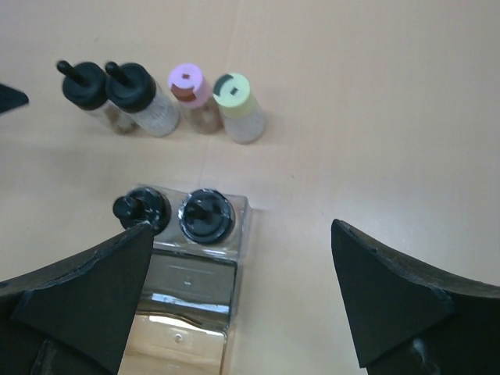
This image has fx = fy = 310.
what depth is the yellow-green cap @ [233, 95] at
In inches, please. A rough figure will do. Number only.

15

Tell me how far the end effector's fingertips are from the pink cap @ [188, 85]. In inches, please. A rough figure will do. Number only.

11

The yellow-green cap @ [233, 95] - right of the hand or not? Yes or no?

no

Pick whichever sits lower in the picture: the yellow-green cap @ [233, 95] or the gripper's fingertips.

the gripper's fingertips

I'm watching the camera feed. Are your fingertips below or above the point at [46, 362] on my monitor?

above

